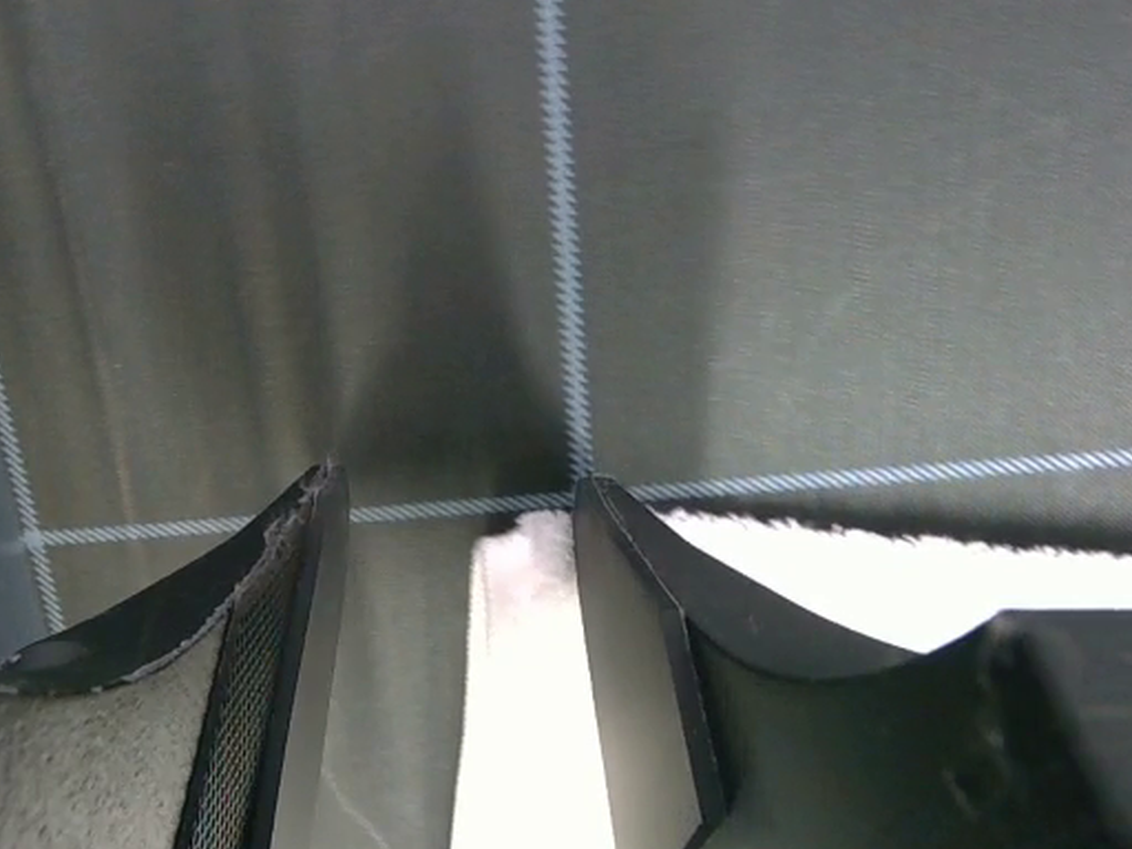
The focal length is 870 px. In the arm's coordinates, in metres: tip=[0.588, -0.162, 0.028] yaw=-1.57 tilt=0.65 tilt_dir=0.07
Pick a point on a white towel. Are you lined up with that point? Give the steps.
White towel: at (533, 845)
Going straight down, the gripper lands at: (462, 480)
Offset right in the image ≈ 0.015 m
Offset up in the image ≈ -0.078 m
Image right, in the arm's axes = (cos(yaw), sin(yaw)) = (cos(-1.57), sin(-1.57)) = (0.001, -1.000)
Image up, in the arm's axes = (-sin(yaw), cos(yaw)) = (1.000, 0.001)
Move = offset right × image right + offset up × image up = 0.015 × (0.001, -1.000) + (-0.078) × (1.000, 0.001) = (-0.078, -0.015) m
Goal = tip + move = (0.588, -0.162) + (-0.078, -0.015) = (0.510, -0.177) m
Distance to move = √((-0.078)² + (-0.015)²) = 0.079 m
Lined up (within 0.02 m)? 0.079 ≥ 0.02, so no
